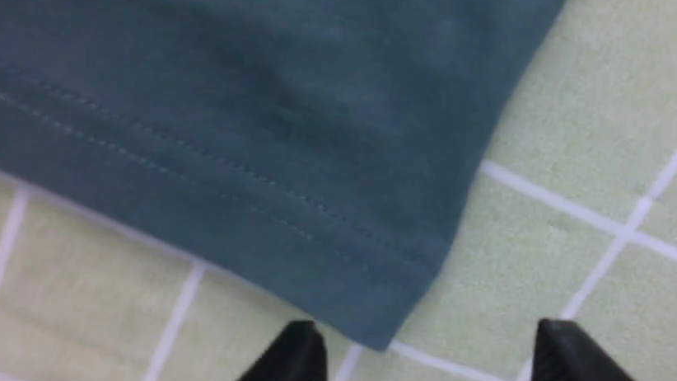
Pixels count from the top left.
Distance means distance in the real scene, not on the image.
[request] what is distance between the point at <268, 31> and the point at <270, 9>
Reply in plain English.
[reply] My estimate is 0.4 cm.
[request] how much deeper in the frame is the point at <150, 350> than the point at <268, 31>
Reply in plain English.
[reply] 3.2 cm, approximately.
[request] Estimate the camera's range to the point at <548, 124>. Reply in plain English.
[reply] I'd say 14.5 cm.
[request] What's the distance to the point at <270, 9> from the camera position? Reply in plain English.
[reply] Roughly 14.1 cm from the viewpoint.
